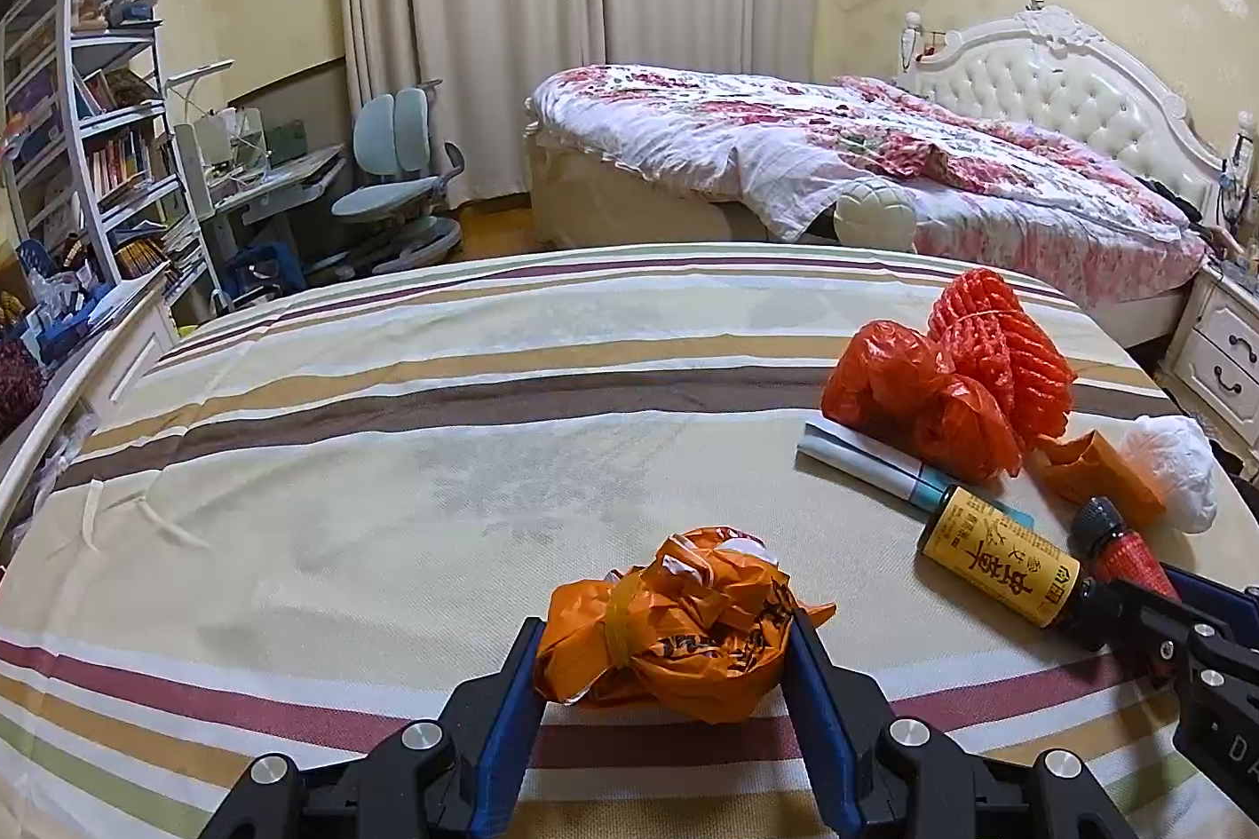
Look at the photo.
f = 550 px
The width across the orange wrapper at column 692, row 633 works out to 3 centimeters.
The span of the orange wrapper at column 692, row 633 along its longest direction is 5 centimeters.
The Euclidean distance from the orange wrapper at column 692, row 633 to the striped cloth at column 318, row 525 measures 15 centimeters.
